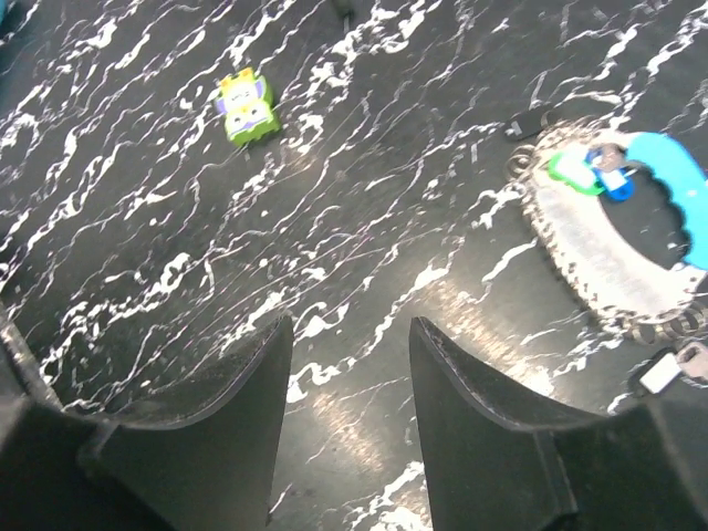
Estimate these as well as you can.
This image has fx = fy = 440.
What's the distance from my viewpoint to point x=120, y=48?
50.6 centimetres
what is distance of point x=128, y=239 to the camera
45.5 centimetres
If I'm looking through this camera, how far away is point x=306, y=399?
38.1 centimetres
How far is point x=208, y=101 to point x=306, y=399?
32.7 centimetres
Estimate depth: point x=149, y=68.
49.0 centimetres
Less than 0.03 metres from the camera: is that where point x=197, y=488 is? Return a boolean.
false
